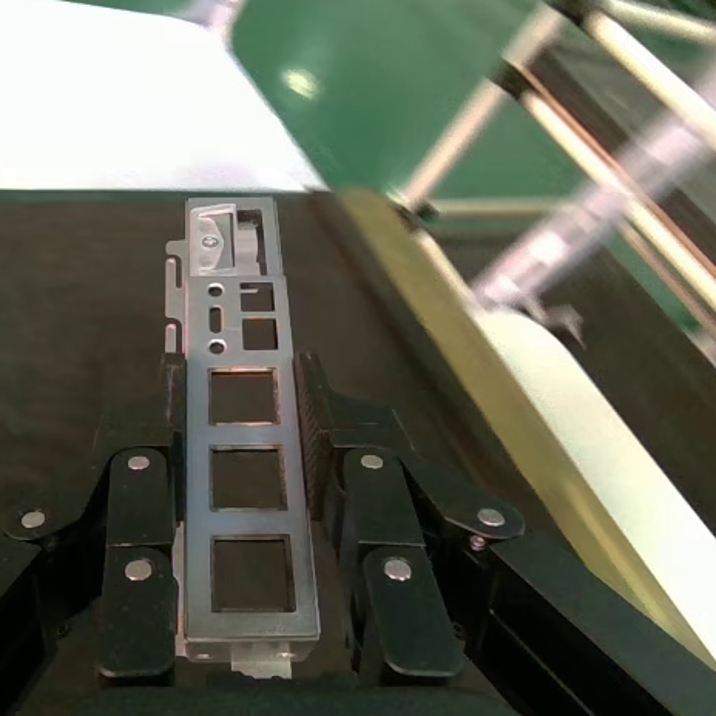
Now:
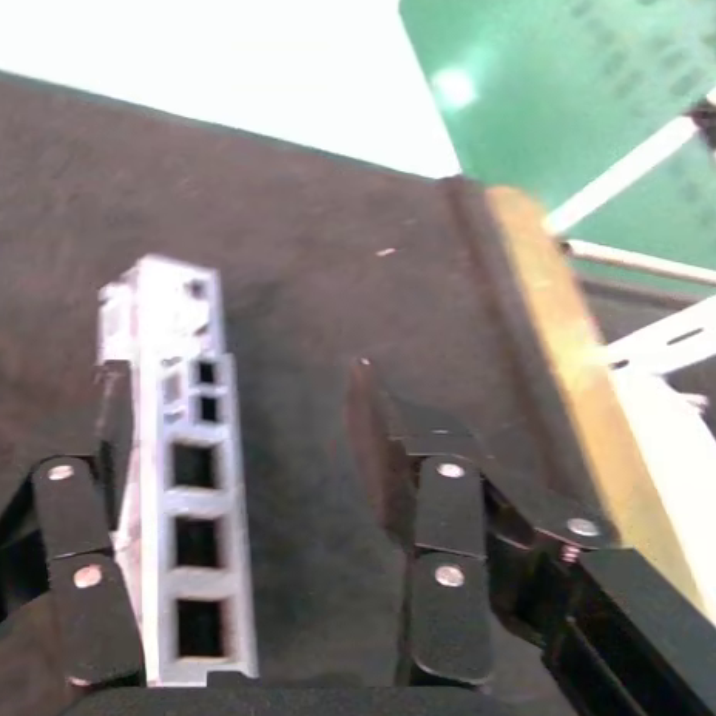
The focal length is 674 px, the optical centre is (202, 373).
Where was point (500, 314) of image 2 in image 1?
[371, 287]
